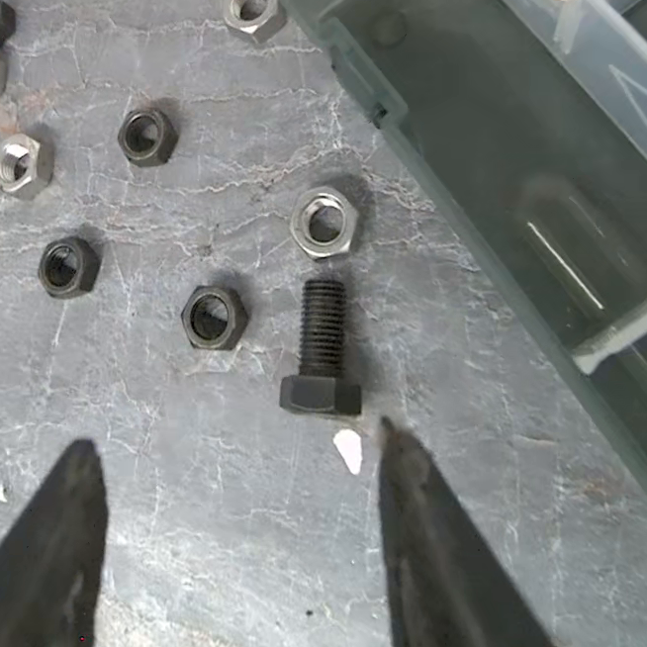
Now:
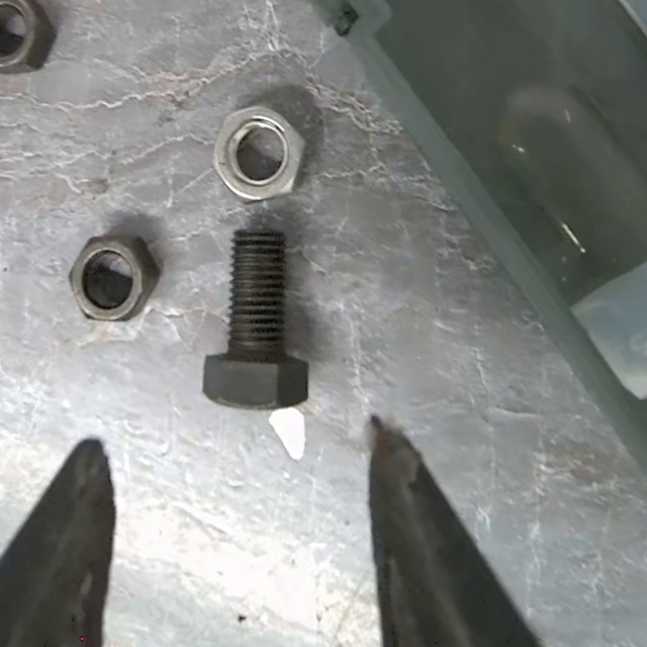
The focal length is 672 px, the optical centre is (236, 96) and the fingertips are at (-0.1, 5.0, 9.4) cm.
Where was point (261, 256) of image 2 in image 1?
[325, 298]
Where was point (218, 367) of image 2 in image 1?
[290, 383]
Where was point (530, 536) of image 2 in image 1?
[553, 549]
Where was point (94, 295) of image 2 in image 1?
[198, 330]
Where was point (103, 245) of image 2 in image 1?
[206, 291]
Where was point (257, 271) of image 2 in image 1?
[322, 309]
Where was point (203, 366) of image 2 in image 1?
[279, 389]
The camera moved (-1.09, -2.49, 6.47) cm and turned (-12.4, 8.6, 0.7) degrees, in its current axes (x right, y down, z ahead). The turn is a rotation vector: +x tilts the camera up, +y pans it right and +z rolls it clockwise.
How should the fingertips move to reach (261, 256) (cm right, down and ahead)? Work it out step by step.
In image 1: (325, 298)
Lens distortion: small
Corrected for the turn = (325, 298) rotated by (12.4, -8.6, -0.7) degrees = (223, 145)
Parallax in y = 145 − 256 = -111 px
Pixels from centre = 145 − 96 = 49 px
Depth = (focal length × move down − pixels from centre × move ahead) / parallax = (672 × (-2.49) − 49 × 6.47) / (-111) = (-1673.28 − 317.03) / (-111) = -1990.31 / (-111) = 17.9 cm
Right of the camera ≈ 0.7 cm
Down from the camera ≈ 4.0 cm
Offset = (right, down, depth) − fingertips = (0.7, 4.0, 17.9) − (-0.1, 5.0, 9.4) = (0.8, -1.0, 8.5) cm
Between the fingers? no
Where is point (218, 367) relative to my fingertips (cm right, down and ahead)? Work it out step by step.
In image 1: (290, 383)
Lens distortion: small
Corrected for the turn = (290, 383) rotated by (12.4, -8.6, -0.7) degrees = (191, 223)
Parallax in y = 223 − 367 = -144 px
Pixels from centre = 223 − 96 = 127 px
Depth = (focal length × move down − pixels from centre × move ahead) / parallax = (672 × (-2.49) − 127 × 6.47) / (-144) = (-1673.28 − 821.69) / (-144) = -2494.97 / (-144) = 17.3 cm
Right of the camera ≈ -0.5 cm
Down from the camera ≈ 6.6 cm
Offset = (right, down, depth) − fingertips = (-0.5, 6.6, 17.3) − (-0.1, 5.0, 9.4) = (-0.4, 1.6, 7.9) cm
Between the fingers? no
